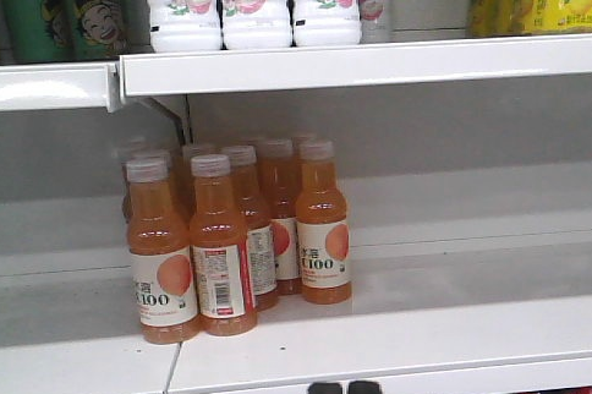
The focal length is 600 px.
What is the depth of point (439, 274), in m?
0.838
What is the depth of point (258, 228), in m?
0.711
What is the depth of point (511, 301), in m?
0.741
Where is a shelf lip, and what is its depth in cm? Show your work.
Position in the image: (299, 67)
Endpoints: (428, 42), (430, 81)
Size in the image = √((430 - 428)² + (81 - 42)²) = 39 px
Real size ≈ 3.0 cm
Depth = focal length × real size / size in the image = 600 × 3.0 / 39 = 46.2 cm
